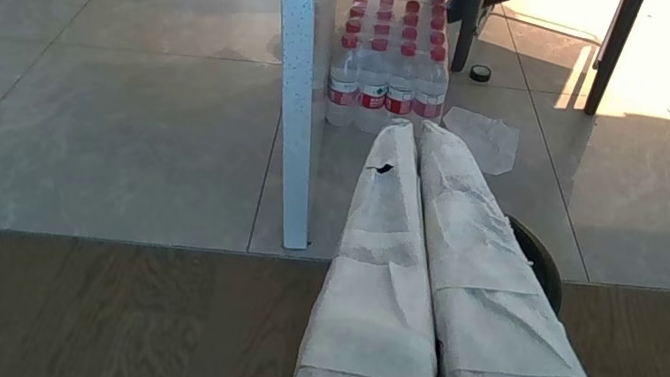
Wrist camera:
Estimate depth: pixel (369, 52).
Roughly 1.17 m from the viewpoint.
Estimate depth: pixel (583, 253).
Roughly 1.06 m from the viewpoint.
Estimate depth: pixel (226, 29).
Roughly 1.60 m from the viewpoint.
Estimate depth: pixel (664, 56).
Roughly 1.64 m from the viewpoint.
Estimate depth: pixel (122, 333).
Roughly 0.90 m from the viewpoint.
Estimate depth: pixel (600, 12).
Roughly 1.82 m from the viewpoint.
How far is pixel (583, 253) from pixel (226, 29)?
I get 1.10 m.
